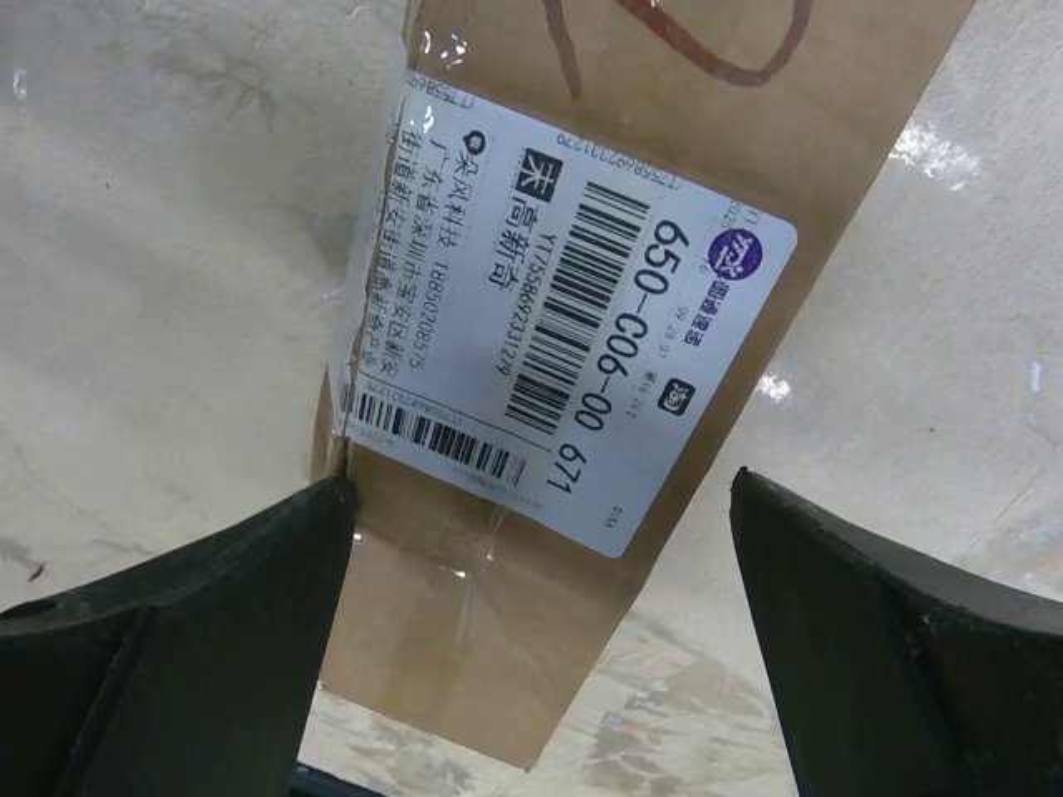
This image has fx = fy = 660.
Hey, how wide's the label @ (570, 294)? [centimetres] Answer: 6.4 centimetres.
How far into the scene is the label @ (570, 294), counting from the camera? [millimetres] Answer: 111 millimetres.
